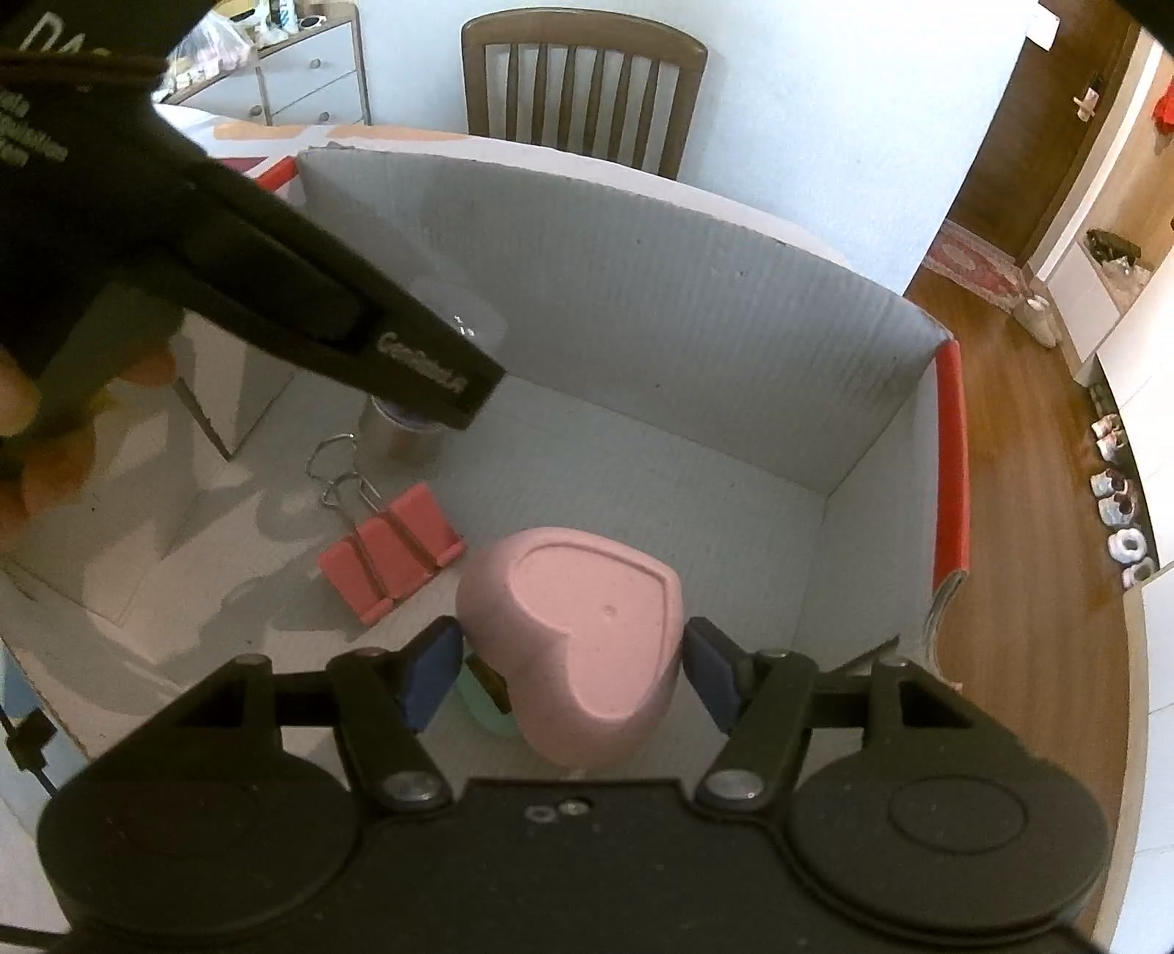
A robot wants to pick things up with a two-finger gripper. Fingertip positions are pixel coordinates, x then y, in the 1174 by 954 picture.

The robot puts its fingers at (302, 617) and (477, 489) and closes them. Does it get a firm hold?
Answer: Yes

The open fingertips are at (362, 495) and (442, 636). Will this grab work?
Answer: No

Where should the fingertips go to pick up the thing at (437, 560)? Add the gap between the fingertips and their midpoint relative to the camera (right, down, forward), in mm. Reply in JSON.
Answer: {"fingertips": [[314, 630], [475, 492]], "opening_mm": 86, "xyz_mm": [-70, 22, 205]}

